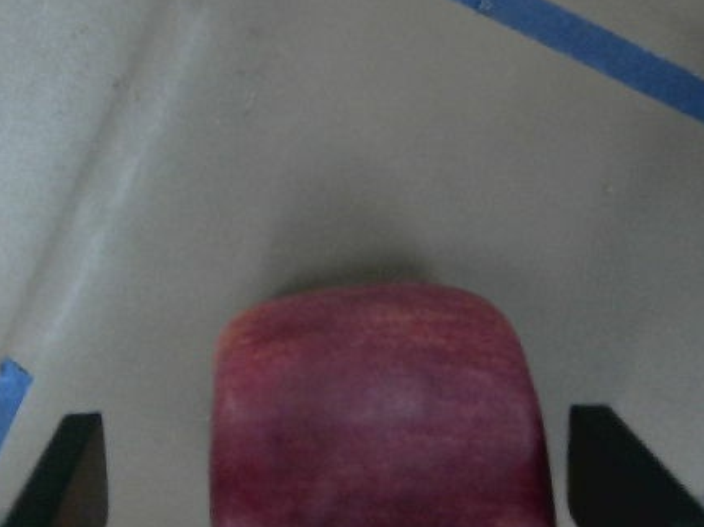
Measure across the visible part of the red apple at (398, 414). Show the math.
Actual size ~ 6.0 cm
Endpoints: (213, 414), (539, 414)
Apparent size = 539 - 213 = 326 px
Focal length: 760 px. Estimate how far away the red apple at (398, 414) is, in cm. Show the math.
Distance = focal length * actual size / apparent size = 760 * 6.0 / 326 = 14.0 cm
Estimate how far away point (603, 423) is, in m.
0.135
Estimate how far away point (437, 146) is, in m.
0.191
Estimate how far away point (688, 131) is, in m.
0.190
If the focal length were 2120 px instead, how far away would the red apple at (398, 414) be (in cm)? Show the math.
Distance = focal length * actual size / apparent size = 2120 * 6.0 / 326 = 39.0 cm
